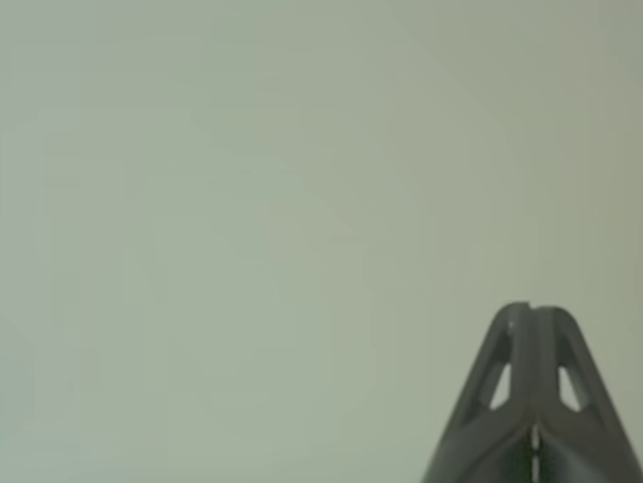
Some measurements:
Determine the distance from pixel (518,211) to pixel (463,196). Report lengths in m.
0.066 metres
How far away from the viewer does pixel (436,78) sit? Report lengths in m.
0.675 metres
What's the depth of pixel (463,196) in this frame? Report lengths in m.
0.728 metres
Tell me if pixel (463,242) is beyond 0.35 metres from the camera. True or false?
True
